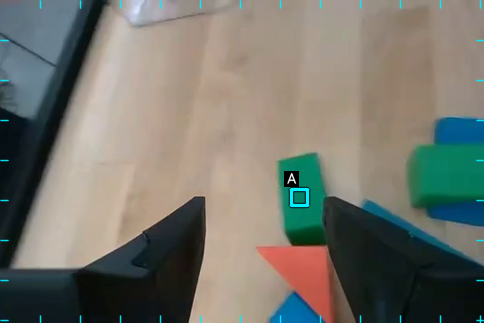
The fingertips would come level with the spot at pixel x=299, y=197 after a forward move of 7.3 cm.
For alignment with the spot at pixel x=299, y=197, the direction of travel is right.
